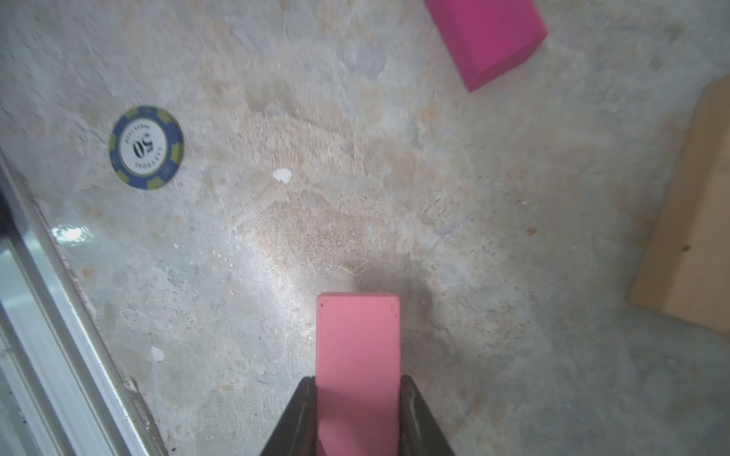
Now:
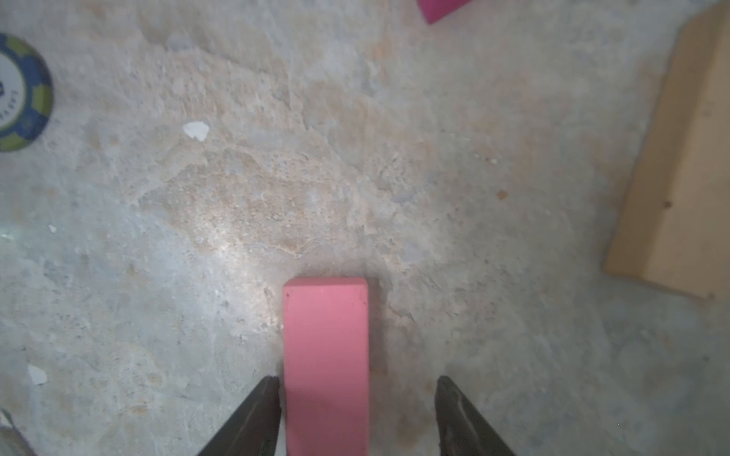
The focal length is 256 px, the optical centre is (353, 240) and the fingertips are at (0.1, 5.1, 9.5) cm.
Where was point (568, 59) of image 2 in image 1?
[594, 117]
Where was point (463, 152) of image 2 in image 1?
[497, 195]
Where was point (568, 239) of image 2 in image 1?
[593, 272]
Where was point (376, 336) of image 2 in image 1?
[417, 345]
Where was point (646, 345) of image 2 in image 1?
[673, 374]
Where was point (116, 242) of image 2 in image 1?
[219, 258]
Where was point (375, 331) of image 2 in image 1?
[417, 341]
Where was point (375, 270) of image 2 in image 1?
[418, 290]
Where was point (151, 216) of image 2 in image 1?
[245, 239]
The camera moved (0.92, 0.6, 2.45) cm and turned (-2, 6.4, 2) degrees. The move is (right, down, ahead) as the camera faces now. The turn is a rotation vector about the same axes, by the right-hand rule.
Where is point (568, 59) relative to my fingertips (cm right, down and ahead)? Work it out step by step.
Same point in image 1: (594, 117)
Lens distortion: small
With the camera's turn undone = (594, 117) rotated by (2, -6.4, -2) degrees = (544, 110)
Disparity in y = 110 − 59 = 51 px
Pixels from centre = 110 − 240 = -130 px
Depth = (focal length × move down − pixels from centre × move ahead) ÷ disparity = (256 × 0.6 − (-130) × 2.45) ÷ 51 = (153.6 − (-318.5)) ÷ 51 = 472.1 ÷ 51 = 9.3 cm
Right of the camera ≈ 7.8 cm
Down from the camera ≈ -6.1 cm
Offset = (right, down, depth) − fingertips = (7.8, -6.1, 9.3) − (0.1, 5.1, 9.5) = (7.7, -11.2, -0.2) cm
Between the fingers? no
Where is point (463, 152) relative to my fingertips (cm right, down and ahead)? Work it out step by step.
Same point in image 1: (497, 195)
Lens distortion: small
With the camera's turn undone = (497, 195) rotated by (2, -6.4, -2) degrees = (461, 184)
Disparity in y = 184 − 152 = 32 px
Pixels from centre = 184 − 240 = -56 px
Depth = (focal length × move down − pixels from centre × move ahead) ÷ disparity = (256 × 0.6 − (-56) × 2.45) ÷ 32 = (153.6 − (-137.2)) ÷ 32 = 290.8 ÷ 32 = 9.1 cm
Right of the camera ≈ 3.9 cm
Down from the camera ≈ -2.9 cm
Offset = (right, down, depth) − fingertips = (3.9, -2.9, 9.1) − (0.1, 5.1, 9.5) = (3.8, -8.0, -0.4) cm
Between the fingers? no
